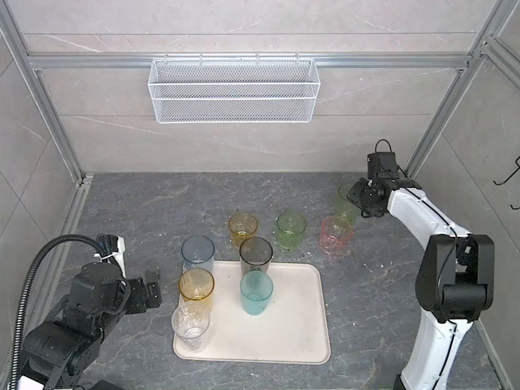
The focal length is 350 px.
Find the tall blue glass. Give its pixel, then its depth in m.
(198, 247), 0.874 m
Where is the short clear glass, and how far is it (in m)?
(189, 328), 0.879 m
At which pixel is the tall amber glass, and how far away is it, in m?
(199, 282), 0.864 m
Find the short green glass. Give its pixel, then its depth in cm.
(290, 228), 104.6 cm
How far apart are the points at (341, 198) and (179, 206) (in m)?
0.510
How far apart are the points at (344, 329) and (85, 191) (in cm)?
93.0
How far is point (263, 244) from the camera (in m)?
0.887
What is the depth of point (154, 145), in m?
1.168
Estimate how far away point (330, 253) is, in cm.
102.8
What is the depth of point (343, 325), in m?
0.894
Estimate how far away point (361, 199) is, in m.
0.897
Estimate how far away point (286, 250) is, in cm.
103.6
